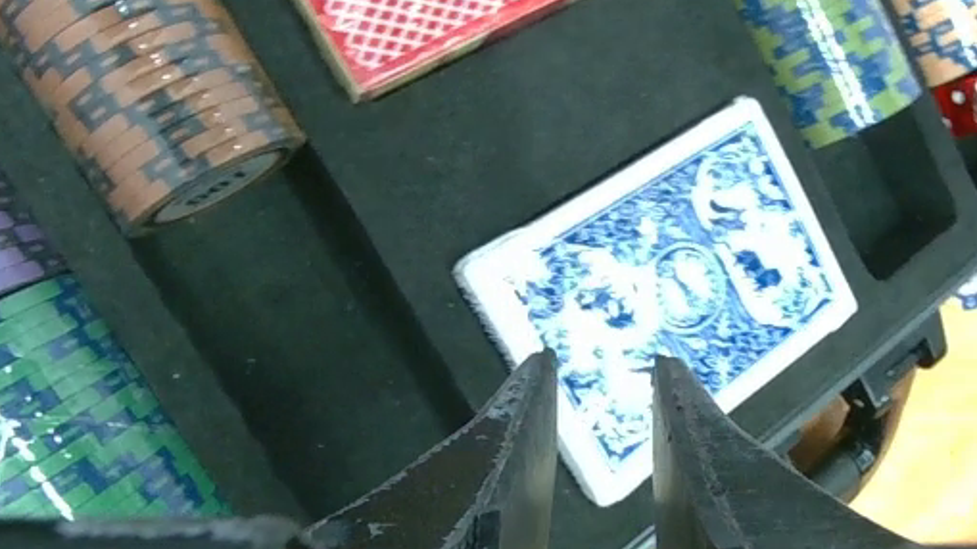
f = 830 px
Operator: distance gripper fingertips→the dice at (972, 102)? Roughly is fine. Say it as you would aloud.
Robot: eighteen centimetres
